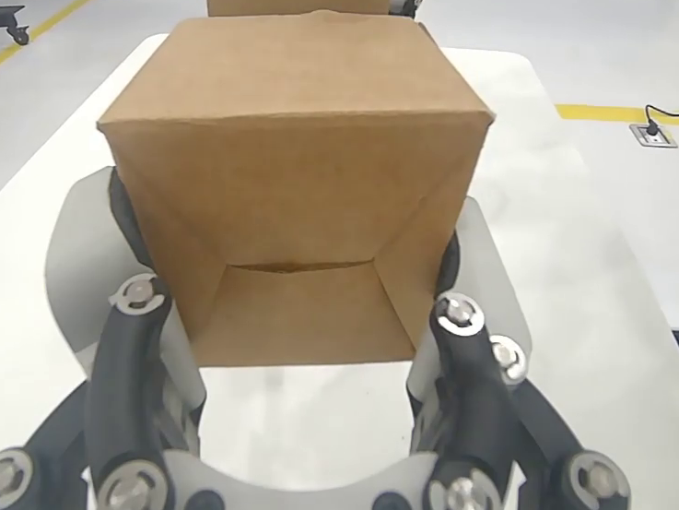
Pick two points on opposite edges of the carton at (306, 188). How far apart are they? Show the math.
Real span: about 7.4 cm
Opposite edges: (129, 195), (469, 182)
Apparent span = sqrt((469 - 129)^2 + (195 - 182)^2) = 340 px
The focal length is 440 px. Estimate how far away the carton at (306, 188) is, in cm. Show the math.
Depth = focal length * real span / apparent span = 440 * 7.4 / 340 = 9.6 cm
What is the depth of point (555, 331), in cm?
31.5
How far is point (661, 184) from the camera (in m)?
1.304
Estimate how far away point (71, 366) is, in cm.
29.9
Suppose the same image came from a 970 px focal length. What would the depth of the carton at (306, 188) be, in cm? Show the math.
Depth = focal length * real span / apparent span = 970 * 7.4 / 340 = 21.1 cm
